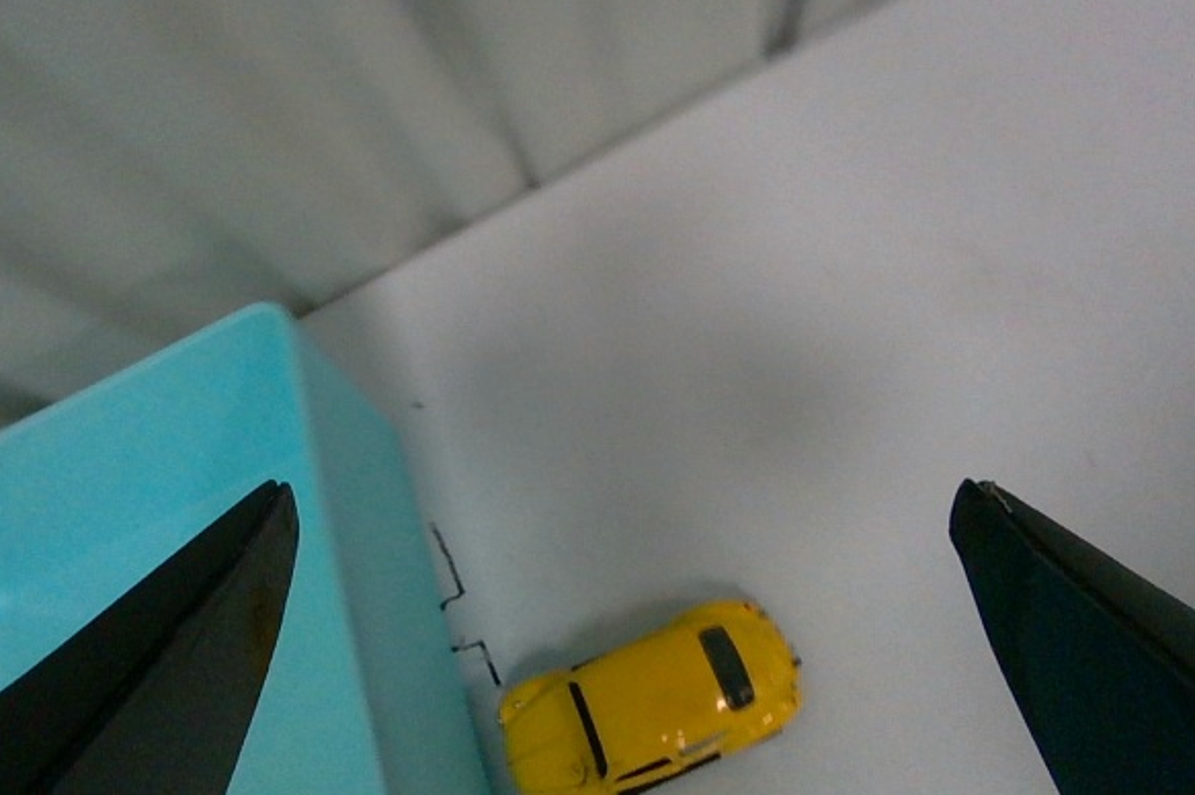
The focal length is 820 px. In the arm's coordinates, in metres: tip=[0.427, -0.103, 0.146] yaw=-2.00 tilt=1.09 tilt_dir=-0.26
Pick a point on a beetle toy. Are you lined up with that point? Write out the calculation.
Beetle toy: pixel (650, 697)
Spot straight below the gripper: (736, 682)
Error right in the image ~ -0.027 m
Error up in the image ~ -0.004 m
Image right, in the arm's axes = (cos(yaw), sin(yaw)) = (cos(-2.00), sin(-2.00)) = (-0.416, -0.909)
Image up, in the arm's axes = (-sin(yaw), cos(yaw)) = (0.909, -0.416)
Move = error right * image right + error up * image up = -0.027 * (-0.416, -0.909) + (-0.004) * (0.909, -0.416) = (0.008, 0.026) m
Goal = tip + move = (0.427, -0.103) + (0.008, 0.026) = (0.435, -0.077) m
Length of the move = sqrt(0.008**2 + 0.026**2) = 0.027 m
Lined up (within 0.02 m)? 0.027 >= 0.02, so no
